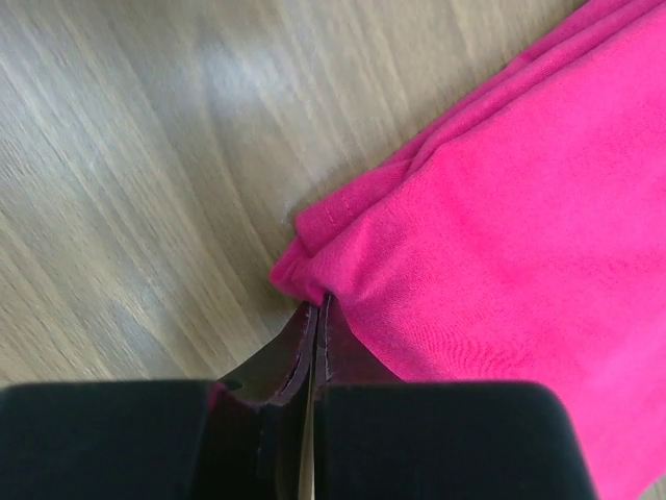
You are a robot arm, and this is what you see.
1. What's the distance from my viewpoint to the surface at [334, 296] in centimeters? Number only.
13.9
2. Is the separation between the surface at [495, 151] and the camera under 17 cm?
Yes.
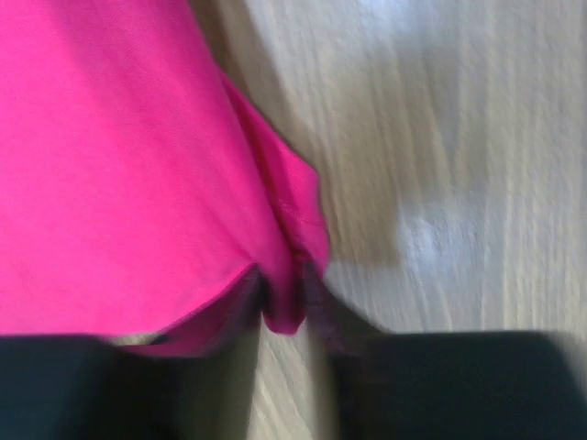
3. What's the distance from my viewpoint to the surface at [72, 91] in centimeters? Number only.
13.6
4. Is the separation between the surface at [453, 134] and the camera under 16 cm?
Yes.
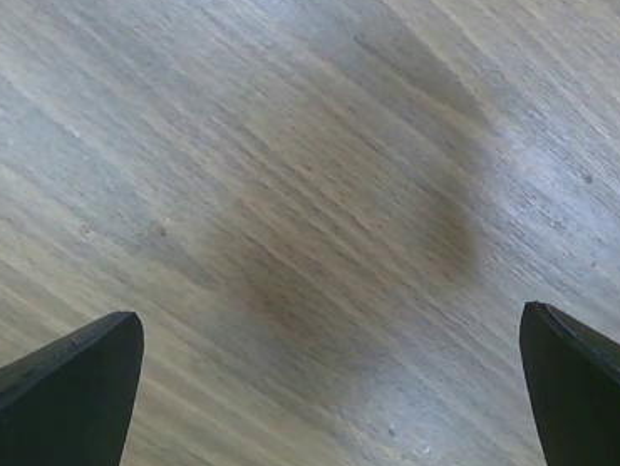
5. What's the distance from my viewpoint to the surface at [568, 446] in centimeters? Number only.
11.5
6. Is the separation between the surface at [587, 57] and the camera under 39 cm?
Yes.
